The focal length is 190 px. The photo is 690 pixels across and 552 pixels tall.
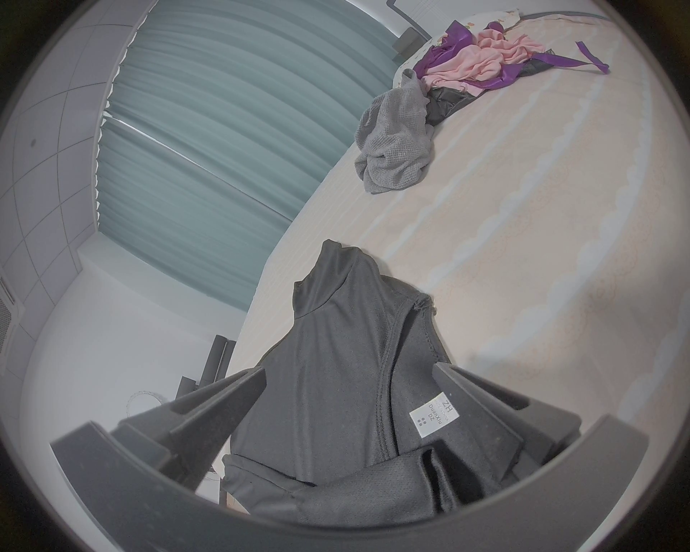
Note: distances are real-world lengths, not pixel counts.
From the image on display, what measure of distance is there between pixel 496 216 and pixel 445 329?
102 millimetres

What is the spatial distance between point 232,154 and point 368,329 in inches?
67.48

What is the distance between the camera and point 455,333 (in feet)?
0.383

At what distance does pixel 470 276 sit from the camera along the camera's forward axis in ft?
0.411

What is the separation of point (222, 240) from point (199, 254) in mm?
387

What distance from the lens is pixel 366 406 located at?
0.452 feet

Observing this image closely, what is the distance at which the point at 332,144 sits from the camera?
124.1 cm

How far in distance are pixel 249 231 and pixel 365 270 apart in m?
1.780

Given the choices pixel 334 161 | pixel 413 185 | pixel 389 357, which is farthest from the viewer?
pixel 334 161

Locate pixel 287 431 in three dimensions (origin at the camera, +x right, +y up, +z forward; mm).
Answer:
(-78, -212, 205)

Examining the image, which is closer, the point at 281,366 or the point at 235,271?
the point at 281,366

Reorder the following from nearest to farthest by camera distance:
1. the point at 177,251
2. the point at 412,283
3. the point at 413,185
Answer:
the point at 412,283, the point at 413,185, the point at 177,251

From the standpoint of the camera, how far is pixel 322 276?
0.312 metres

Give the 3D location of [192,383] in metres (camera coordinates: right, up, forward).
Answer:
(-1.636, -1.147, 1.477)

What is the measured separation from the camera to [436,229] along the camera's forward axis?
0.568ft

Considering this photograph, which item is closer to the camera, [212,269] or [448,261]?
[448,261]

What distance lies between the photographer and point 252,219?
158.6 centimetres

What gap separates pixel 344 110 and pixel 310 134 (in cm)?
31.1

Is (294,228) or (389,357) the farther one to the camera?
(294,228)

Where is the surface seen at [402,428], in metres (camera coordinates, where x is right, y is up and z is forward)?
(0.041, -0.108, 0.106)

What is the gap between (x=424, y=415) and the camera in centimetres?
10.0

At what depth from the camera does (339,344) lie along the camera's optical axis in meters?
0.205

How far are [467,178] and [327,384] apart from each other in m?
0.273
